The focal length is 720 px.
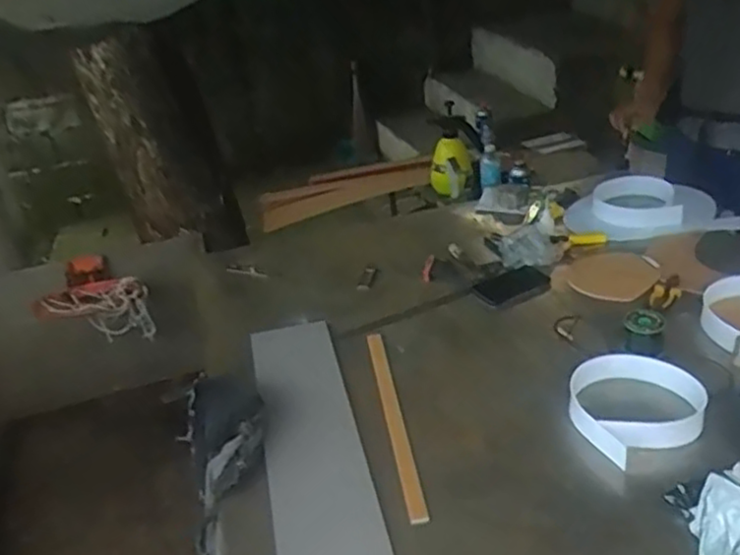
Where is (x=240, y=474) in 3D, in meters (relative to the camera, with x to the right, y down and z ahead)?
(-0.190, 0.292, 1.077)

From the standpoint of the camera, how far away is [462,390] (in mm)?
1247

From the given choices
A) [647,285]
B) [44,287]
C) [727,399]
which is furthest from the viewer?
[44,287]

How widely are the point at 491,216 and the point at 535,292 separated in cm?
37.2

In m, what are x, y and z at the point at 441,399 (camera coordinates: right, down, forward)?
(0.123, 0.208, 1.232)

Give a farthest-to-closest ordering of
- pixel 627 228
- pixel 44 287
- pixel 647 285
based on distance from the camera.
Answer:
pixel 44 287
pixel 627 228
pixel 647 285

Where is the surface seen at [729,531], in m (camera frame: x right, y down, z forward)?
(0.433, 0.307, 0.848)

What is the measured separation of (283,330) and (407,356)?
0.238 metres

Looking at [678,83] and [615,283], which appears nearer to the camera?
[615,283]

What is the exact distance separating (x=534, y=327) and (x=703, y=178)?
81.2cm

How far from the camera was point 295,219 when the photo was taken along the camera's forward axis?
2436 mm

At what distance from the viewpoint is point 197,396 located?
1250 mm

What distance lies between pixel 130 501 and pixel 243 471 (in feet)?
3.384

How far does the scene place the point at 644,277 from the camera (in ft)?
4.681

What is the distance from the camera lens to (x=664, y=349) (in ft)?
3.997

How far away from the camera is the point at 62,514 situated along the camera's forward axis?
1838mm

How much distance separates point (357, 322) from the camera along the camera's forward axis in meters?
1.398

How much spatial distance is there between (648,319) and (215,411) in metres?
0.757

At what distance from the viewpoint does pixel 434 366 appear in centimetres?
131.4

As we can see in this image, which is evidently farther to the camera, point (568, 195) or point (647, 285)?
point (568, 195)

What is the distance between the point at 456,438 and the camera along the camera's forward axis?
1133 mm

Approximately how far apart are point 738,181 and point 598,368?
865 millimetres

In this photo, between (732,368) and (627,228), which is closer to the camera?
(732,368)
